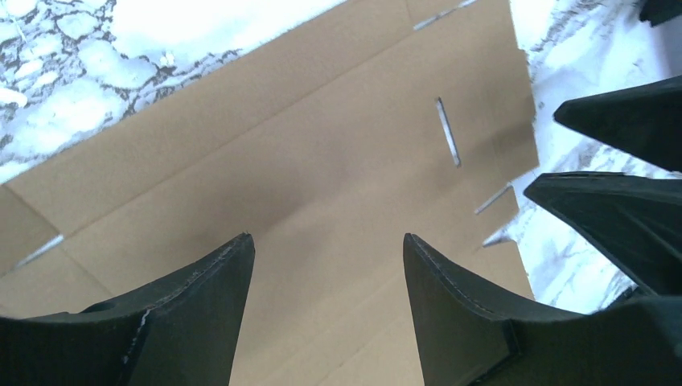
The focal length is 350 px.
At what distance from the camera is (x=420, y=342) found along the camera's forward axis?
0.383 ft

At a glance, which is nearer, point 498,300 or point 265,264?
point 498,300

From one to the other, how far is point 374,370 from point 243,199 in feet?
0.523

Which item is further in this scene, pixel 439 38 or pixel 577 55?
pixel 577 55

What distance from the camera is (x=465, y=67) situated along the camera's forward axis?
0.213 m

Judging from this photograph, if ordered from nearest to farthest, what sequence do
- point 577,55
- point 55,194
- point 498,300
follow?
point 498,300 → point 55,194 → point 577,55

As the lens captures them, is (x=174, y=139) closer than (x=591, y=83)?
Yes

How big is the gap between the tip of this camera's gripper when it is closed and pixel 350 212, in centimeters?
5.6

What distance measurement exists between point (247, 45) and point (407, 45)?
87mm

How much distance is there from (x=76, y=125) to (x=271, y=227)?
0.094 m

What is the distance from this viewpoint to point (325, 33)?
0.170 metres

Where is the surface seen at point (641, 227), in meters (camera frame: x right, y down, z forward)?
(0.131, 0.014, 0.152)

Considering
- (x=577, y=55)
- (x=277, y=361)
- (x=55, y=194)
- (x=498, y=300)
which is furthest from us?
(x=577, y=55)

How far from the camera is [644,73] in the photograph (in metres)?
0.303

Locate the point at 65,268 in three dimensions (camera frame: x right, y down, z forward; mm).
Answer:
(-119, 31, 147)

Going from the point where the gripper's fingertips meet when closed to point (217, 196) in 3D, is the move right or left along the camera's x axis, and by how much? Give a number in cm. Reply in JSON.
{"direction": "left", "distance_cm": 5.4}

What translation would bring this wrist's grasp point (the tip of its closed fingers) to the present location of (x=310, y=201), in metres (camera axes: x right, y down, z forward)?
(-0.011, -0.016, 0.041)

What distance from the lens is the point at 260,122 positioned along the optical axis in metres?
0.167

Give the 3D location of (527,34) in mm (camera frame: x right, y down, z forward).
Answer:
(122, -108, 230)

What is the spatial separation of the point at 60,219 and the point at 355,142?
13.9 centimetres

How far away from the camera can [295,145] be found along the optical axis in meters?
0.178

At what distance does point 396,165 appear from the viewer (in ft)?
0.687

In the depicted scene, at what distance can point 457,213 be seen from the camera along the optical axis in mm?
243

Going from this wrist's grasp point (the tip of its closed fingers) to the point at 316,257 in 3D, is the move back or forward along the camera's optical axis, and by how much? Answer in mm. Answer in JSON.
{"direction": "forward", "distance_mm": 52}

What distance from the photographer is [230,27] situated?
151 millimetres

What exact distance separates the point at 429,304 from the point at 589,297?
0.361m

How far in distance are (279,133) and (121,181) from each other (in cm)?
7.2
